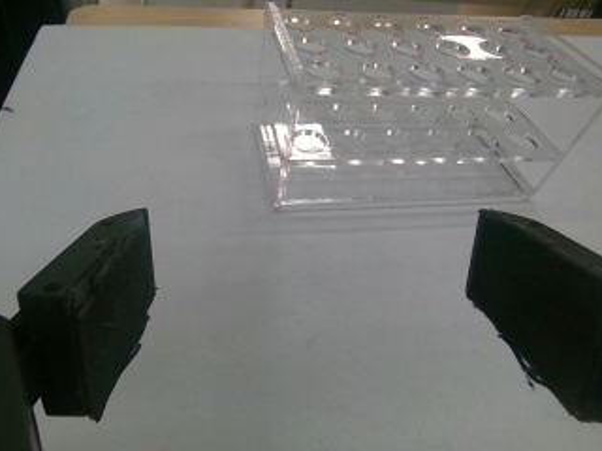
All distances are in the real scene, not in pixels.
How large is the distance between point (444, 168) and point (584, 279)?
0.188 metres

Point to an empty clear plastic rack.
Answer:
(424, 104)

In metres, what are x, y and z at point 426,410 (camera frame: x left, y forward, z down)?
(-0.046, 0.155, 0.069)

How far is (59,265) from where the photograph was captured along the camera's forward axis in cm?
6.8

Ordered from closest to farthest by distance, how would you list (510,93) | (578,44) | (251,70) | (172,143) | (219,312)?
1. (219,312)
2. (510,93)
3. (172,143)
4. (251,70)
5. (578,44)

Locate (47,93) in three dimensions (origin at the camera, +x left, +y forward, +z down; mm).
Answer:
(166, 254, -87)

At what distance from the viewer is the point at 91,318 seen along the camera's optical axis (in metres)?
0.066

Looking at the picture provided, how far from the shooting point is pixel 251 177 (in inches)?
8.93

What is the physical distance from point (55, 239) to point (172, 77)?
0.517 ft

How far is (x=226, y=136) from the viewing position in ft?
0.818

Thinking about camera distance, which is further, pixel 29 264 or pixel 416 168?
pixel 416 168

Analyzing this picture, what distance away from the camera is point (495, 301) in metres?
0.096

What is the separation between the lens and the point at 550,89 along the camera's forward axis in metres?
0.194

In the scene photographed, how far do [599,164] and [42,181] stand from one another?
0.343 meters

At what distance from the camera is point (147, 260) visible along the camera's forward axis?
8.9 centimetres

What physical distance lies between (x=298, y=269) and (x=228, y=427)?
0.074 m

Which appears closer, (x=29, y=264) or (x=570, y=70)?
(x=29, y=264)

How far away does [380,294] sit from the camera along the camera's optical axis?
0.614ft
